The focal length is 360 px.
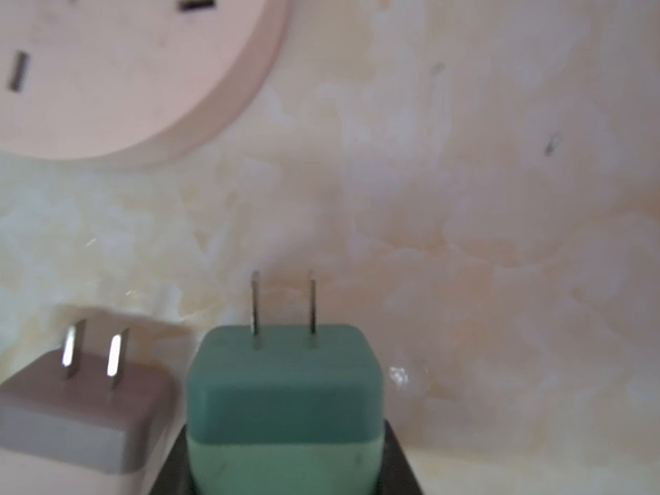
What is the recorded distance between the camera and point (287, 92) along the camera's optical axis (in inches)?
3.95

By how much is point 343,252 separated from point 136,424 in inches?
2.83

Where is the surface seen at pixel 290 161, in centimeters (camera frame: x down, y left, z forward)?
(-2.4, 1.2, 10.4)

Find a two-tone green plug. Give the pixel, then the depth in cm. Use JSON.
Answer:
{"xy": [284, 419], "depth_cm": 6.9}

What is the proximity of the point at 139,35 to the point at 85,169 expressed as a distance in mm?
48

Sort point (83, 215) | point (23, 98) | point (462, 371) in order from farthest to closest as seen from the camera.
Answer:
point (462, 371), point (83, 215), point (23, 98)

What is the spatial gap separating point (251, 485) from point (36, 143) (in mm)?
81

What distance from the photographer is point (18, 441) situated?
8.1 centimetres

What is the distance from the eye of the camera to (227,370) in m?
0.068

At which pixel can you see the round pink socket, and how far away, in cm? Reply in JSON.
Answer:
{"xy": [41, 32], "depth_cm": 6.6}

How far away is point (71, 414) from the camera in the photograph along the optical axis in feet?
0.274

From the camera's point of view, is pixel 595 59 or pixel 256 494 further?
pixel 595 59

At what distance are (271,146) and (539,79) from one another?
0.077 meters

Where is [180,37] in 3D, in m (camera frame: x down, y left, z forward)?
(-0.041, 0.031, 0.070)

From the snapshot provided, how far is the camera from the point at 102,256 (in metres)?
0.101

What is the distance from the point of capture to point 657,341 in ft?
0.408

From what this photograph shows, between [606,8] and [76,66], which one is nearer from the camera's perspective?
[76,66]

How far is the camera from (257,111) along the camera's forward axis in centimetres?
10.0

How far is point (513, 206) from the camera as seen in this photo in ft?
0.371
